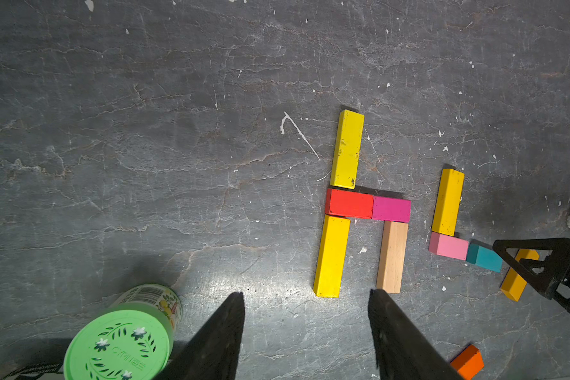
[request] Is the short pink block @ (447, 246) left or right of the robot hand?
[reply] Right!
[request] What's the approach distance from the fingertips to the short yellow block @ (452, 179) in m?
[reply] 0.224 m.
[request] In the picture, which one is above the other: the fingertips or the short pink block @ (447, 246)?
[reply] The short pink block @ (447, 246) appears above the fingertips in the picture.
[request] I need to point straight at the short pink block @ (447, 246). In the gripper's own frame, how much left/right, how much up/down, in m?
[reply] The in-plane displacement from the gripper axis to the short pink block @ (447, 246) amounts to 0.205 m right and 0.128 m down.
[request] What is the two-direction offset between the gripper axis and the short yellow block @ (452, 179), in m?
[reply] To line the gripper up with the short yellow block @ (452, 179) in its own frame, it should move 0.214 m right and 0.049 m down.
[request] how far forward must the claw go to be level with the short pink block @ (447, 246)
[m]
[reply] The short pink block @ (447, 246) is 0.179 m ahead.
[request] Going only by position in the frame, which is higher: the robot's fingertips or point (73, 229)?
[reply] Point (73, 229) is higher in the frame.
